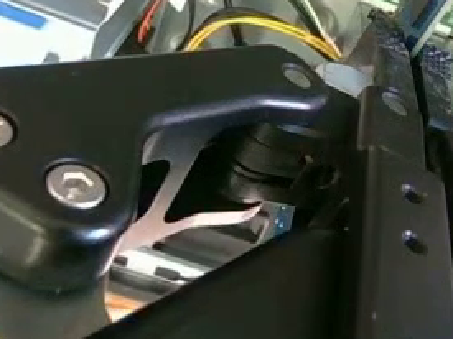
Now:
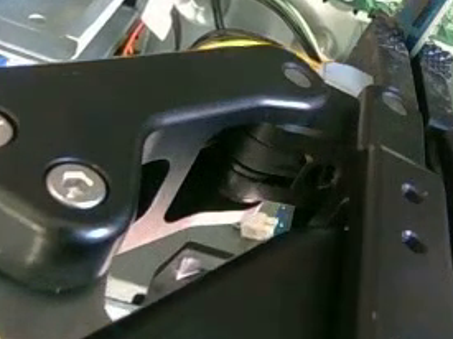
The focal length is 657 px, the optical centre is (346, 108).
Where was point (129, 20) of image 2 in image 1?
[145, 0]
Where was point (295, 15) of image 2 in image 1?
out of view
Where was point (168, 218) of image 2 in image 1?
on the gripper
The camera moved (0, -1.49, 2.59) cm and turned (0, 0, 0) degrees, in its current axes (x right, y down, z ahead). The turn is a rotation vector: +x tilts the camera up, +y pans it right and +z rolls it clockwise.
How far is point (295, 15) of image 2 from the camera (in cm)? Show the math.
Same point in image 1: out of view, so can't triangulate
Depth by eye ~ 33.7 cm
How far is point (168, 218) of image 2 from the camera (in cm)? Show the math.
Same point in image 1: it moves with the camera, so can't triangulate
Depth by eye ~ 10.2 cm
